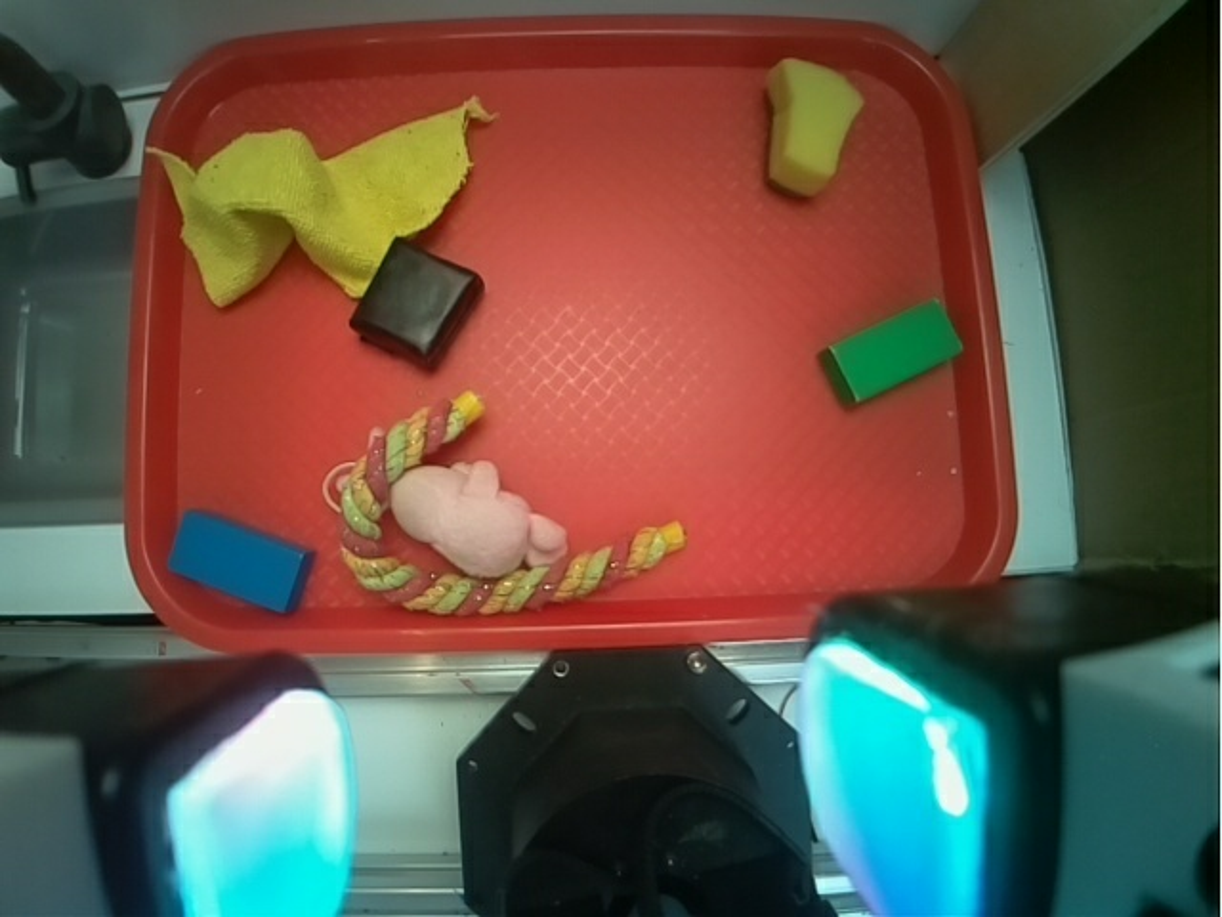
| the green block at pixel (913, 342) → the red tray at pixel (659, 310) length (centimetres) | 12.1 |
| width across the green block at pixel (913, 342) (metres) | 0.029 |
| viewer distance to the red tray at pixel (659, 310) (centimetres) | 30.2 |
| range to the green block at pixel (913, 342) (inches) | 11.5 |
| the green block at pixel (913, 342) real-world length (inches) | 2.6 |
